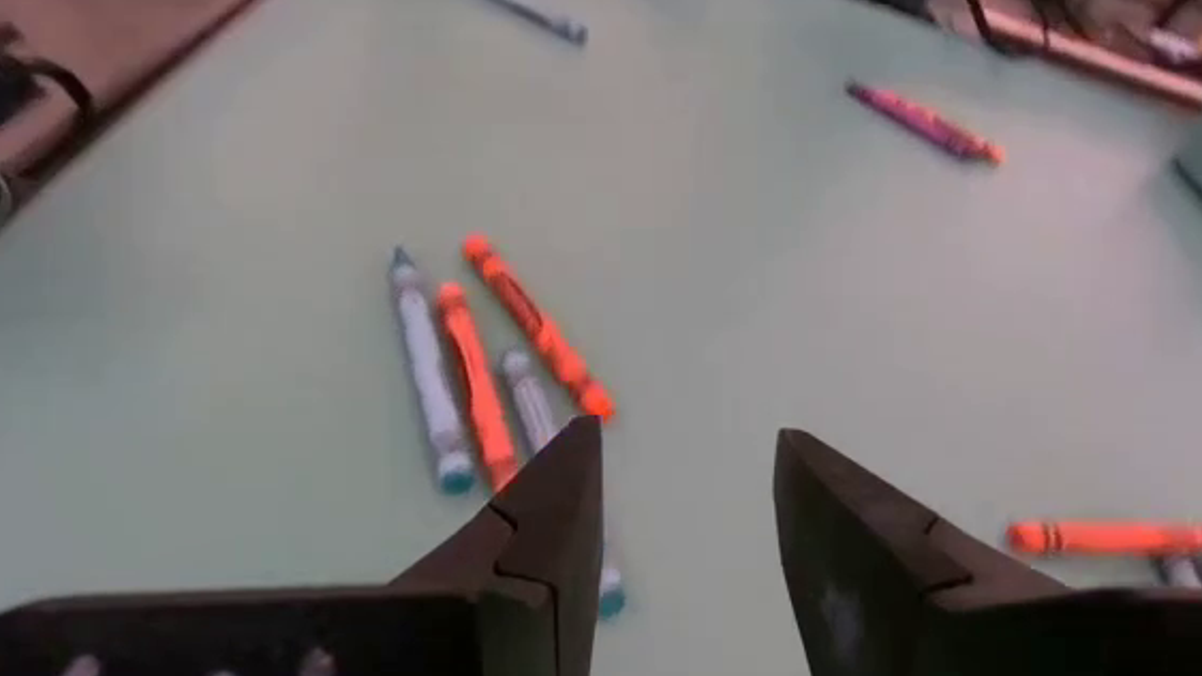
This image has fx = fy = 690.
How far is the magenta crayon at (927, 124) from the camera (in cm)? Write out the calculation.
True size ≈ 10.2 cm
Edges: (849, 83), (998, 163)
Apparent size = √((998 - 849)² + (163 - 83)²) = 169 px
Depth = focal length · true size / apparent size = 690 · 10.2 / 169 = 41.6 cm
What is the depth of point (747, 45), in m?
0.426
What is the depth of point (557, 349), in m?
0.218
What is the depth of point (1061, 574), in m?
0.223
